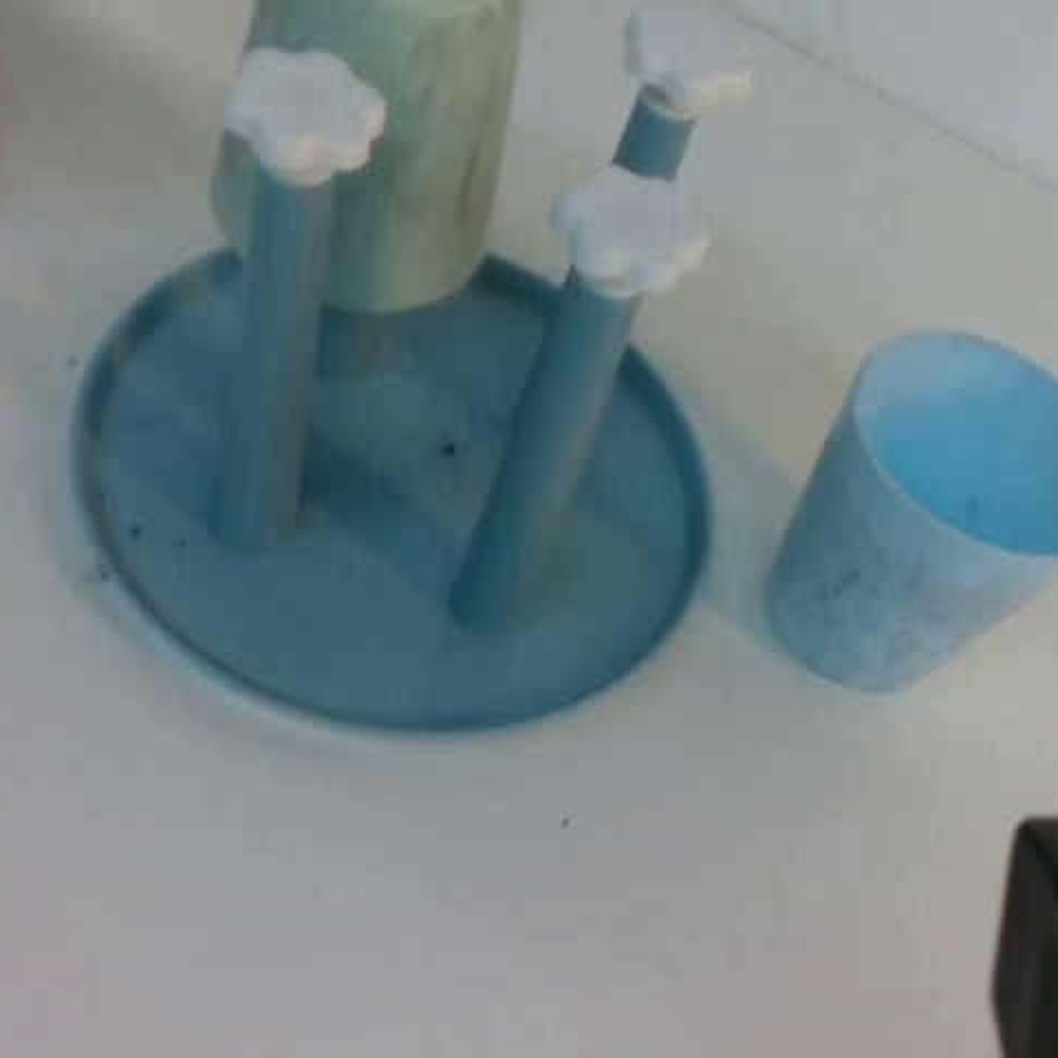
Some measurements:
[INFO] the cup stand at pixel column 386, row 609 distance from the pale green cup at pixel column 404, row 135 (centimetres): 12.7
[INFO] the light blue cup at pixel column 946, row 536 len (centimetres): 10.6
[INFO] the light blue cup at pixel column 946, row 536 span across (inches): 2.7
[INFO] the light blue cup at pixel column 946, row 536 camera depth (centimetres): 33.2
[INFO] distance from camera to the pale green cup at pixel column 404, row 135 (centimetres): 31.8
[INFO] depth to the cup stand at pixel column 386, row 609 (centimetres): 37.2
